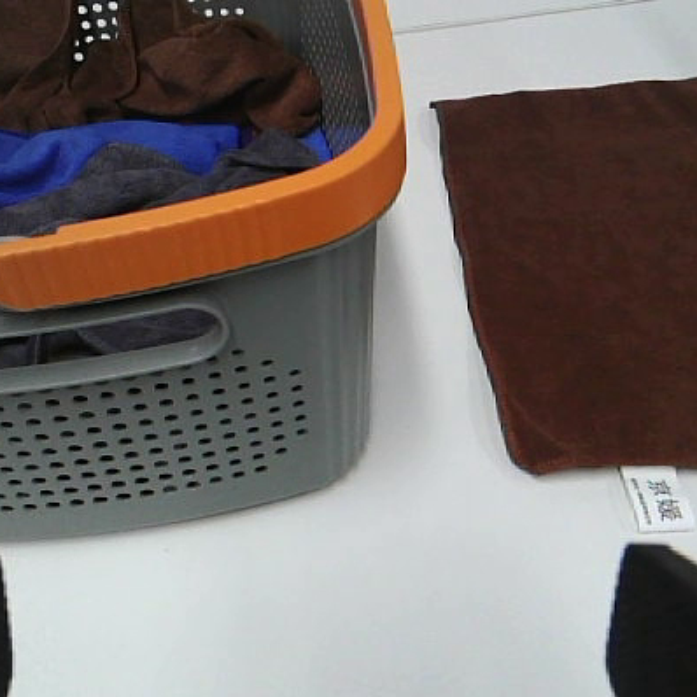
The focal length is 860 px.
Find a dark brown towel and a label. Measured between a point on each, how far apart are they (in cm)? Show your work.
Dark brown towel: pixel (664, 237), depth ~ 52.4 cm
Label: pixel (655, 494), depth ~ 40.9 cm
Difference across the image ~ 14.9 cm
Depth difference = 52.4 - 40.9 = 11.5 cm
Straight-line distance = sqrt(difference across the image**2 + depth difference**2) = sqrt(14.9**2 + 11.5**2) = 18.8 cm
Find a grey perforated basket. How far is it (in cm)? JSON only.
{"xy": [235, 415], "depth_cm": 35.4}
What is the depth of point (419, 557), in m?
0.397
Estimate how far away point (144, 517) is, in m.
0.401
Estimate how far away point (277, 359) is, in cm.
33.4
